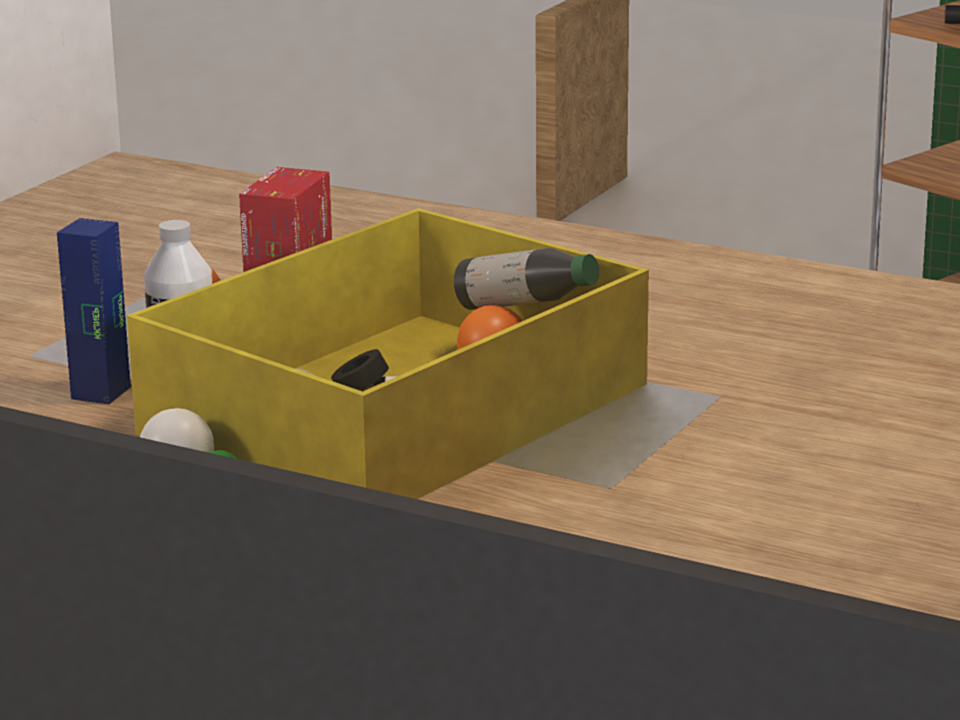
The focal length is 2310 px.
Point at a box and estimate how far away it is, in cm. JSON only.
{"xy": [94, 310], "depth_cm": 220.8}
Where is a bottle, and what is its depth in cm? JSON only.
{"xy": [522, 277], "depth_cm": 223.8}
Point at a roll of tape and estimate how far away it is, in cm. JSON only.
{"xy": [361, 370], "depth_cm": 221.8}
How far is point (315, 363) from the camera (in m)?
2.325
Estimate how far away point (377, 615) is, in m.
1.562
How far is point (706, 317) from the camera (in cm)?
243.9
